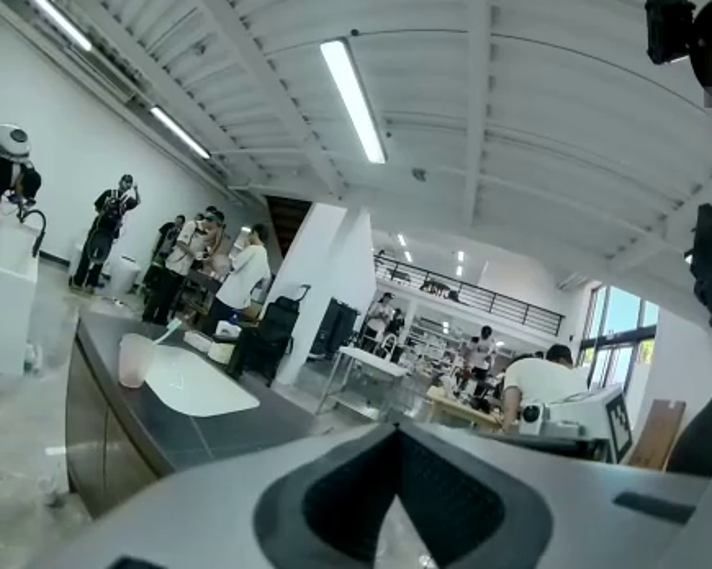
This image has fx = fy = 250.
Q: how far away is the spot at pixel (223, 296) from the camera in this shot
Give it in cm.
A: Looks like 228.4 cm.
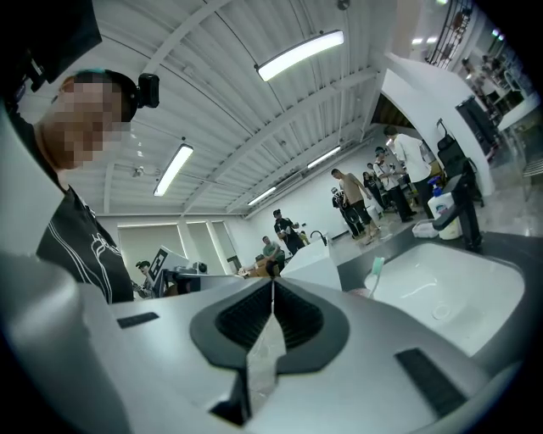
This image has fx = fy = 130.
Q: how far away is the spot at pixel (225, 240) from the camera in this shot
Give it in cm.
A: Looks like 427.9 cm.
